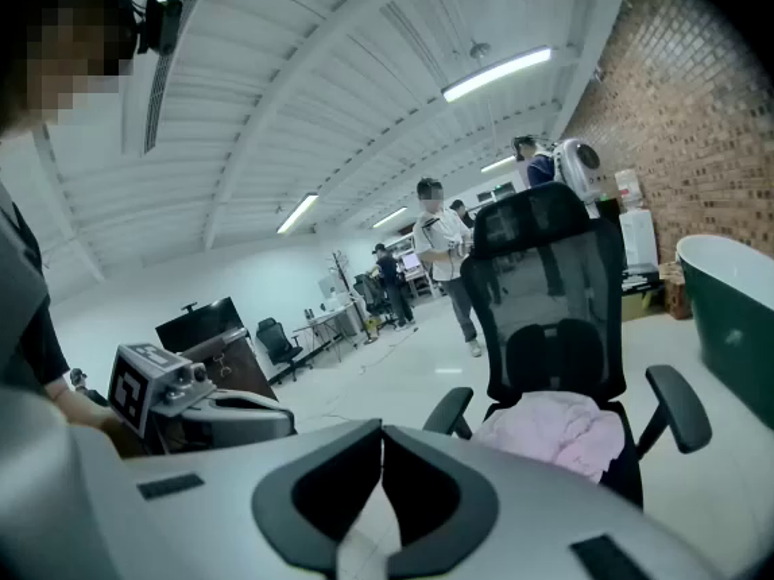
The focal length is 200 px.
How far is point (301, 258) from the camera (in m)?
4.444
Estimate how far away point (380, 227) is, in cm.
553.5
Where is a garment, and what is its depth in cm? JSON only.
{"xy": [442, 232], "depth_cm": 154.8}
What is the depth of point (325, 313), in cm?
413.2
